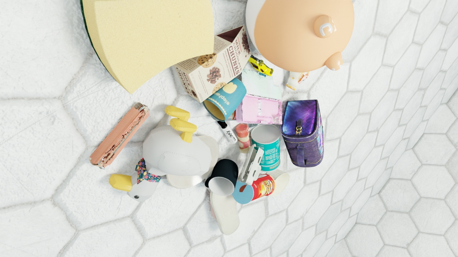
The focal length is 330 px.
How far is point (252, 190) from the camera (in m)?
1.161
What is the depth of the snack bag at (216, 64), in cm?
84.1
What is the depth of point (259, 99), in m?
0.995
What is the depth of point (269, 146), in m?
1.104
